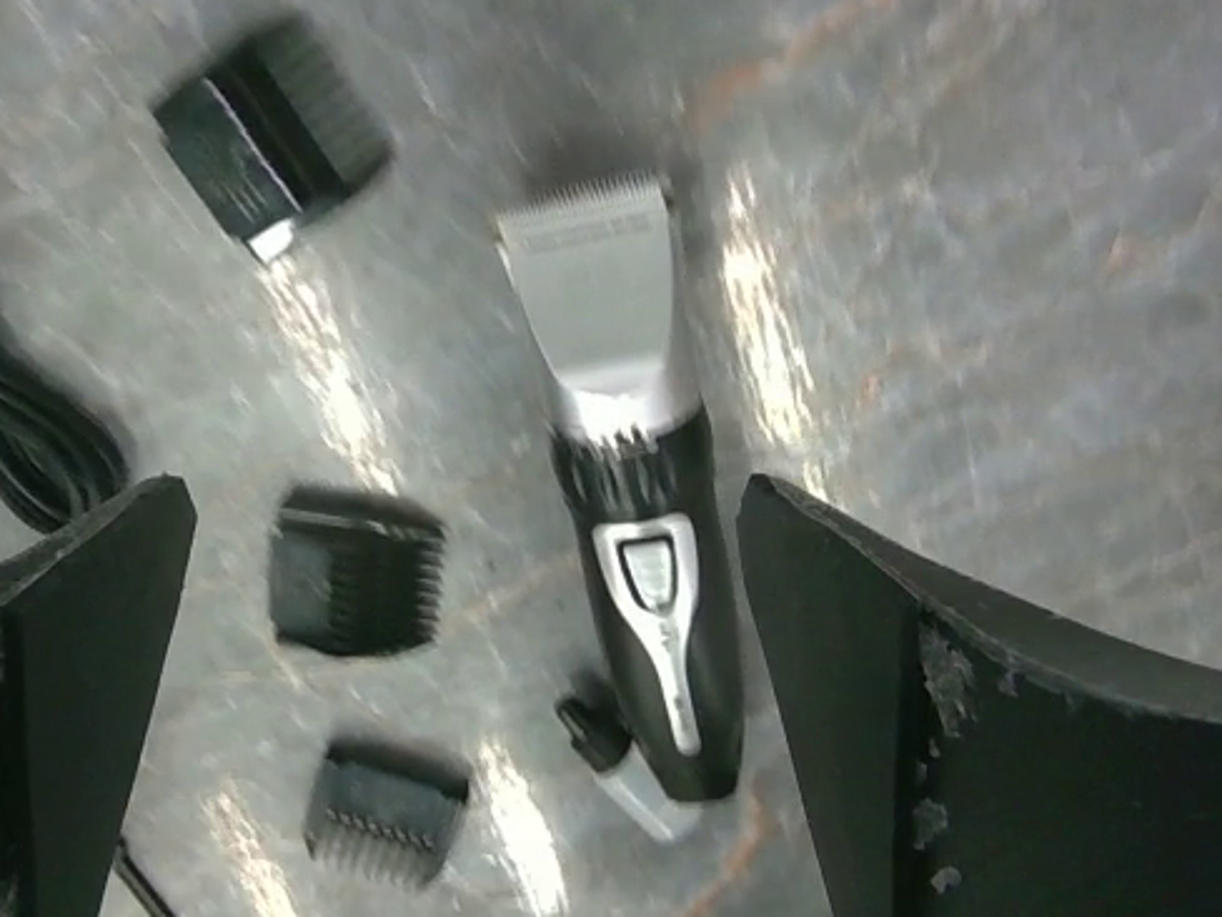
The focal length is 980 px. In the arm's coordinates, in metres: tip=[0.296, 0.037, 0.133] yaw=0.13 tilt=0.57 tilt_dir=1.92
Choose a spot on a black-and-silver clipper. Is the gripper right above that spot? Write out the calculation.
Black-and-silver clipper: at (589, 256)
Spot straight below the gripper: (517, 332)
Error right in the image ≈ 0.016 m
Error up in the image ≈ 0.018 m
Image right, in the arm's axes = (cos(yaw), sin(yaw)) = (cos(0.13), sin(0.13)) = (0.992, 0.130)
Image up, in the arm's axes = (-sin(yaw), cos(yaw)) = (-0.130, 0.992)
Move = error right * image right + error up * image up = 0.016 * (0.992, 0.130) + 0.018 * (-0.130, 0.992) = (0.014, 0.020) m
New position = tip + move = (0.296, 0.037) + (0.014, 0.020) = (0.310, 0.057) m
Distance to move = sqrt(0.014^2 + 0.020^2) = 0.024 m
Lined up (within 0.02 m)? 0.024 >= 0.02, so no
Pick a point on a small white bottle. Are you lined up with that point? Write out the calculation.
Small white bottle: at (599, 735)
Spot straight below the gripper: (517, 332)
Error right in the image ≈ 0.023 m
Error up in the image ≈ -0.131 m
Image right, in the arm's axes = (cos(yaw), sin(yaw)) = (cos(0.13), sin(0.13)) = (0.992, 0.130)
Image up, in the arm's axes = (-sin(yaw), cos(yaw)) = (-0.130, 0.992)
Move = error right * image right + error up * image up = 0.023 * (0.992, 0.130) + (-0.131) * (-0.130, 0.992) = (0.040, -0.127) m
New position = tip + move = (0.296, 0.037) + (0.040, -0.127) = (0.336, -0.090) m
Distance to move = sqrt(0.040^2 + (-0.127)^2) = 0.133 m
Lined up (within 0.02 m)? 0.133 >= 0.02, so no
